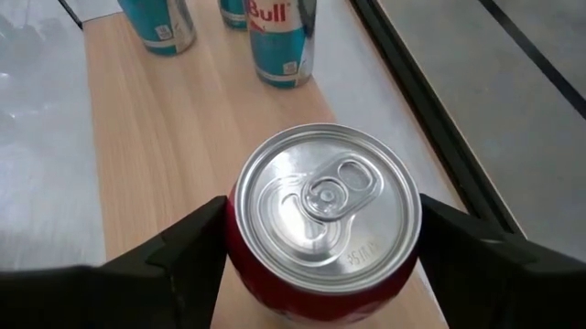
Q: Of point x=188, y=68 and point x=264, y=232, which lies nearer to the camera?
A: point x=264, y=232
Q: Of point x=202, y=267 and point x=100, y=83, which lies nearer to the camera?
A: point x=202, y=267
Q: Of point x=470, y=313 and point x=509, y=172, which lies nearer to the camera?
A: point x=470, y=313
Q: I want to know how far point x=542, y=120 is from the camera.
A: 1255 mm
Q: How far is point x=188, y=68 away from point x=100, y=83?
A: 82 mm
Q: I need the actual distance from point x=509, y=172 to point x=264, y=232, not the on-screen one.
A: 1373 mm
